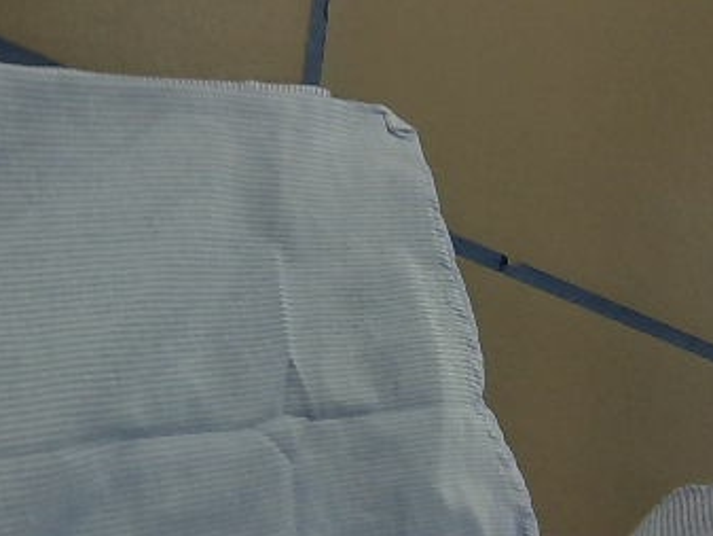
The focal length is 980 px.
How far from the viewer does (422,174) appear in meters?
0.44

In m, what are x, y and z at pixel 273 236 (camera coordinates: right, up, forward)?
(-0.032, 0.012, 0.383)

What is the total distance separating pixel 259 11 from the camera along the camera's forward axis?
414 millimetres

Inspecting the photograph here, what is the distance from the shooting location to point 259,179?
0.39 meters

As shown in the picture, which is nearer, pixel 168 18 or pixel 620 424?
pixel 168 18

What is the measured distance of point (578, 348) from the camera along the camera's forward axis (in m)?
0.48

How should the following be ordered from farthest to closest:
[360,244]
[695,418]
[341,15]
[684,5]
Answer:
[684,5] > [695,418] > [341,15] > [360,244]

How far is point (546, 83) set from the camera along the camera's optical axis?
0.51m

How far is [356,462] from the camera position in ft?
1.25

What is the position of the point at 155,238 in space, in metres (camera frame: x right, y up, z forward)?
(-0.072, 0.011, 0.348)

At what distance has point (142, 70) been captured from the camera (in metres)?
0.37

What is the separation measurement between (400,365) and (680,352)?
0.624 feet

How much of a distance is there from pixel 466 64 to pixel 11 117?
233 mm

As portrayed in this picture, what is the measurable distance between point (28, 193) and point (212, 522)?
0.13m

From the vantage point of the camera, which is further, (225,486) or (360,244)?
(360,244)

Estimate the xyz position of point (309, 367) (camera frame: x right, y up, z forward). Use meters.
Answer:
(-0.018, -0.038, 0.377)

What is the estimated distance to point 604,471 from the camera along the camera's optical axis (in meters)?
0.47

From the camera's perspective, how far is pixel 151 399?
0.33m

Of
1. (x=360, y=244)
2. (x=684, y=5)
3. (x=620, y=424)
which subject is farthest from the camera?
(x=684, y=5)

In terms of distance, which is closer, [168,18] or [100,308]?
[100,308]

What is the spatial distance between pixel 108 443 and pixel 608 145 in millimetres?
322

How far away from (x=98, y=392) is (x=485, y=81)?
25.8 centimetres

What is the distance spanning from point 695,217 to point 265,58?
0.27 m
